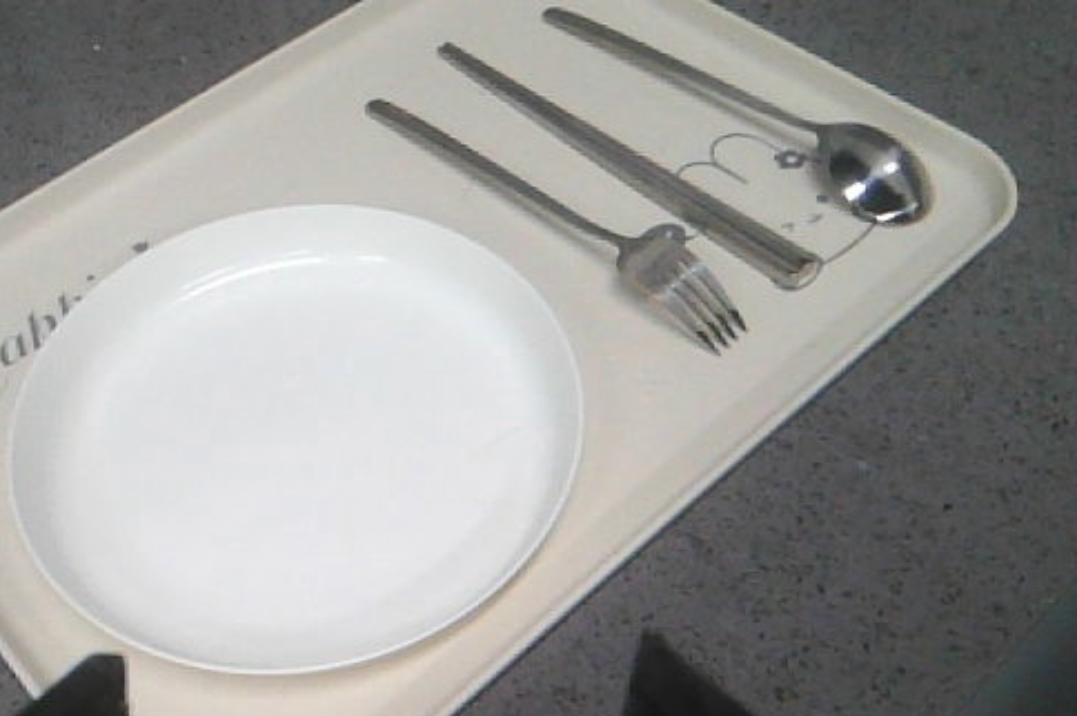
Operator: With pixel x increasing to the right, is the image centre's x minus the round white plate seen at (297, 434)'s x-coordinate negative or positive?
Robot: positive
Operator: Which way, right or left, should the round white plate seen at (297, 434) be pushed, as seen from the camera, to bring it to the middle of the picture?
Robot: right
